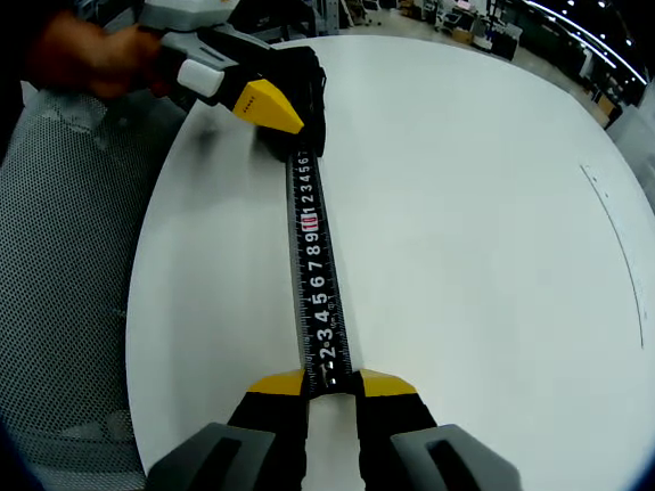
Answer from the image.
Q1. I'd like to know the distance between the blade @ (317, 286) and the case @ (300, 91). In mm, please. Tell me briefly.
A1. Just about 139 mm.

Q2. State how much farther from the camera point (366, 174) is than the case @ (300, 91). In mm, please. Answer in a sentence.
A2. Point (366, 174) is 36 mm farther back.

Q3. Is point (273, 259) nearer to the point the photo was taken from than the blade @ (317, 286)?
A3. No

